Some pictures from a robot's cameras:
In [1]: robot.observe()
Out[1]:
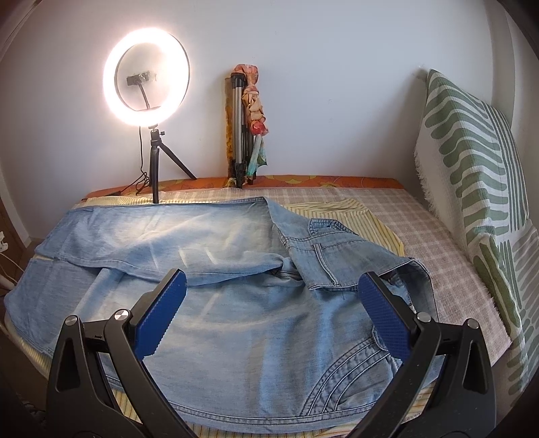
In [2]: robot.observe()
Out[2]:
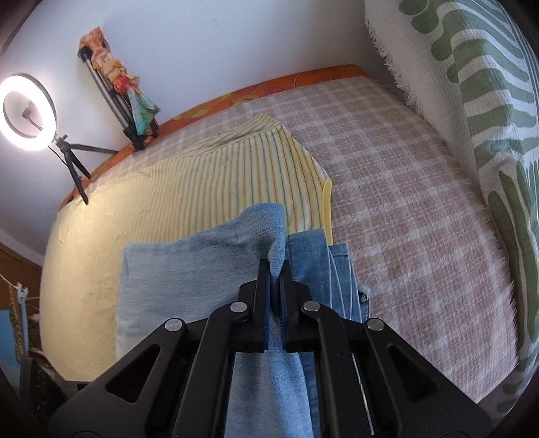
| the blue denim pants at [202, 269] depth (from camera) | 16.0cm |
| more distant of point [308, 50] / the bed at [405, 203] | point [308, 50] |
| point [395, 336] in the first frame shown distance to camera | 6.2cm |
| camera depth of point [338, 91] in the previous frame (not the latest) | 47.9cm |
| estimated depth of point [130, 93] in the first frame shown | 41.2cm |
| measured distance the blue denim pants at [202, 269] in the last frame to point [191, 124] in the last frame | 34.9cm |
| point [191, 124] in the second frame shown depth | 39.0cm |
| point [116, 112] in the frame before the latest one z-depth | 43.0cm |
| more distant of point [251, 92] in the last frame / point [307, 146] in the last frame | point [251, 92] in the last frame |
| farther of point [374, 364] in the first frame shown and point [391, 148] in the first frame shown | point [391, 148] in the first frame shown |
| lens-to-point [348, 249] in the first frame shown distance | 31.6cm |
